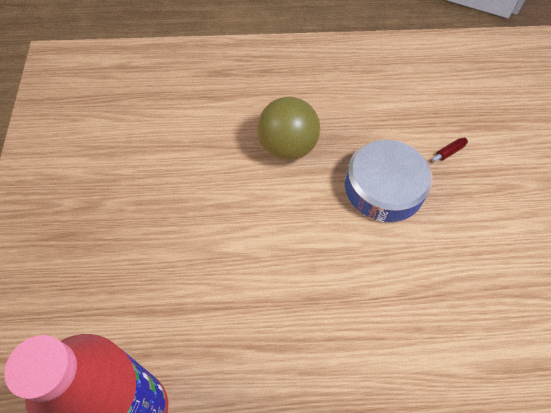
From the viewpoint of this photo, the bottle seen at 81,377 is 254 millimetres away.
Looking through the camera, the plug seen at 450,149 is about 522 millimetres away.
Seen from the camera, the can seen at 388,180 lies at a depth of 474 millimetres.
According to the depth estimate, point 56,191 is 502 millimetres from the camera.
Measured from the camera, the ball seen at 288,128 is 472 millimetres away.
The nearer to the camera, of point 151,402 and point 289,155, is point 151,402.
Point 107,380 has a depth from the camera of 271 millimetres.
